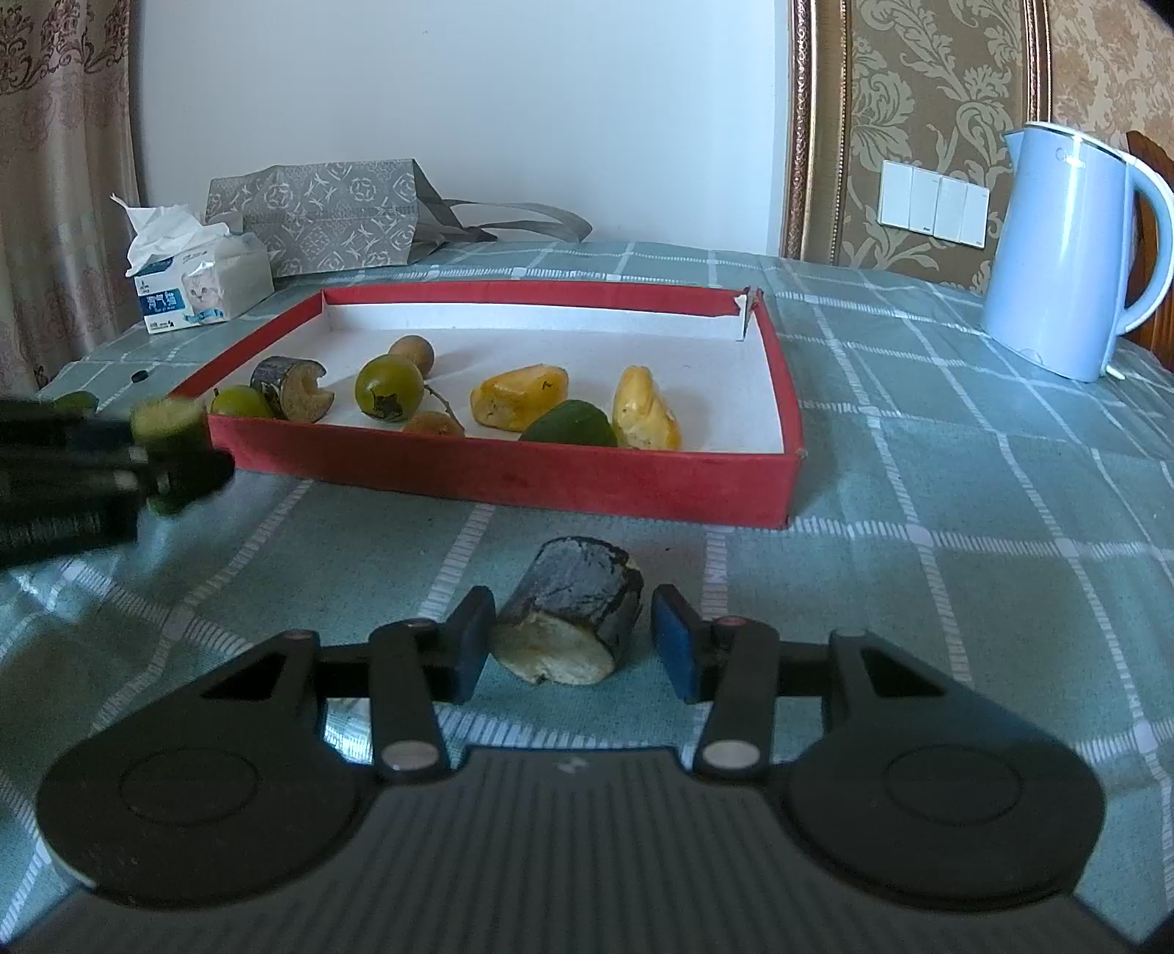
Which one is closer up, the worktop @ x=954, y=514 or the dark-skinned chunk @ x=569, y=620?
The dark-skinned chunk is the nearer one.

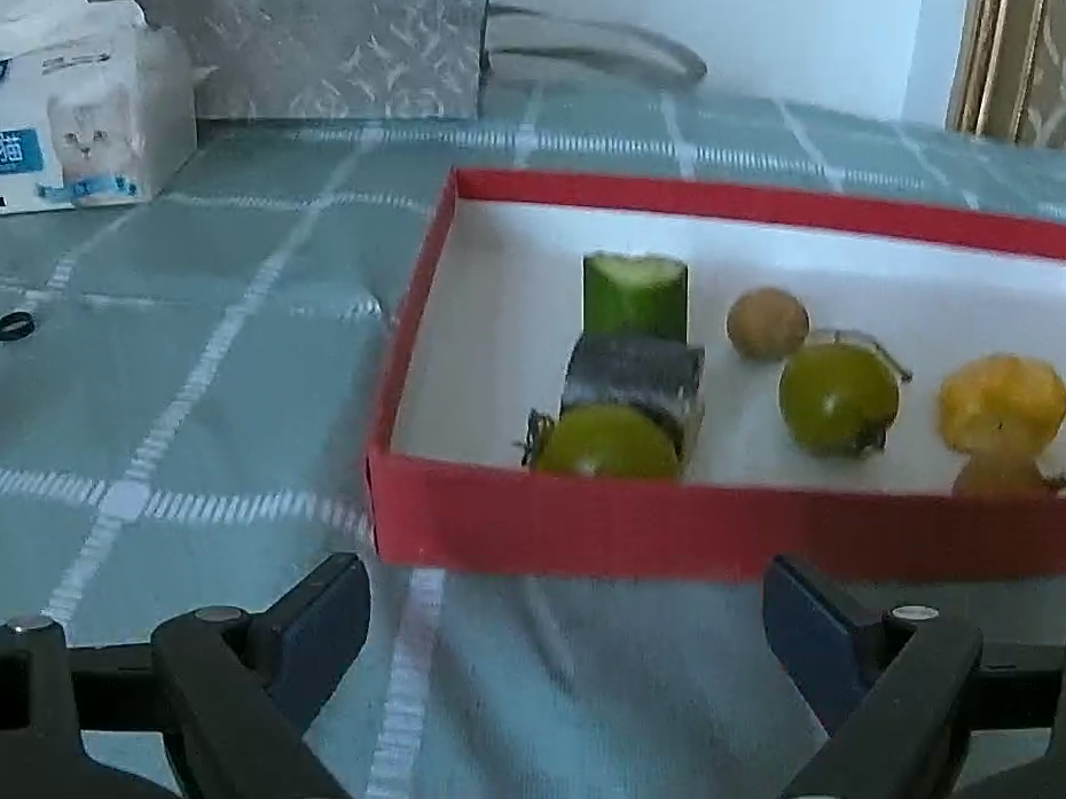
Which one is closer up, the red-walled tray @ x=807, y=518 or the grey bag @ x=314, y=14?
The red-walled tray is the nearer one.

